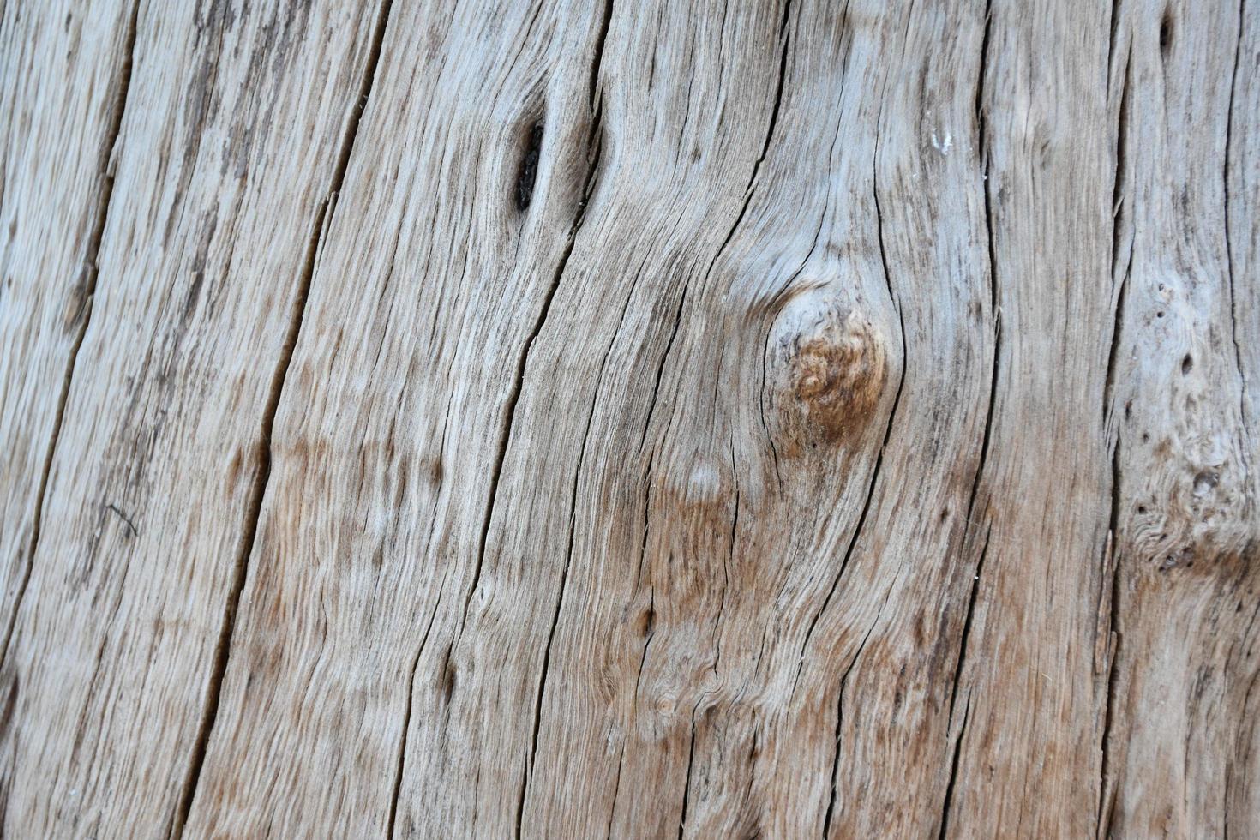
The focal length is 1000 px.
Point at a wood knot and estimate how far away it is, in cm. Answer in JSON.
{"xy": [831, 378], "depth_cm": 26.0}
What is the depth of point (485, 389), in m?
0.279
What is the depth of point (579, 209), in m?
0.280
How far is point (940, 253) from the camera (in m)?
0.269
